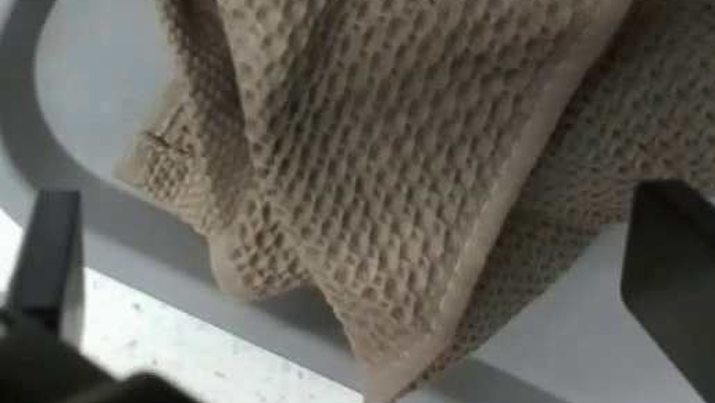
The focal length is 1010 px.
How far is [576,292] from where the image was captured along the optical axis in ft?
1.062

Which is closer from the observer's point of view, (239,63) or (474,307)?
(239,63)

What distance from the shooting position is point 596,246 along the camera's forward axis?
31.6 centimetres

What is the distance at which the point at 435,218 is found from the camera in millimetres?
232

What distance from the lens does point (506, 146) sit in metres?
0.229

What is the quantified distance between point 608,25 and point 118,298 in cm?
16.9

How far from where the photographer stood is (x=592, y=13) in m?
0.220

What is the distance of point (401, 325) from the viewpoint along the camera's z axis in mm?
237

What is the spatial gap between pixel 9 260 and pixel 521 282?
0.489 ft

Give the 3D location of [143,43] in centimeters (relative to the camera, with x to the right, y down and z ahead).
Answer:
(-5.7, -4.3, 26.7)

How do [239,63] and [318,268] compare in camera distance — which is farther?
[318,268]

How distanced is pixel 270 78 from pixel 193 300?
4.15 inches

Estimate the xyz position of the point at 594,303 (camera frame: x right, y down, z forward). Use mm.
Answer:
(69, 30, 326)

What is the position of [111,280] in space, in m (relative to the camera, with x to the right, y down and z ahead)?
(-0.076, 0.025, 0.308)

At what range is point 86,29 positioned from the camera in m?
0.263

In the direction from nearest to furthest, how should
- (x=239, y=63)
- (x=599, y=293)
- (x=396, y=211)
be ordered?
1. (x=239, y=63)
2. (x=396, y=211)
3. (x=599, y=293)

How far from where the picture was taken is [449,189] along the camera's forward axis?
230 millimetres

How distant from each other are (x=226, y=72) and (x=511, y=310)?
10.2cm

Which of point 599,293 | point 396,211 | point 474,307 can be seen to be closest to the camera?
point 396,211

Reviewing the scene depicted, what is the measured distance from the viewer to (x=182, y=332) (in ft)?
1.054

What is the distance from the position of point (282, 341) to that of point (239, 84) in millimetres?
111

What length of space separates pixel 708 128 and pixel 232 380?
0.164m

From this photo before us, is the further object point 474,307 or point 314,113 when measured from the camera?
point 474,307
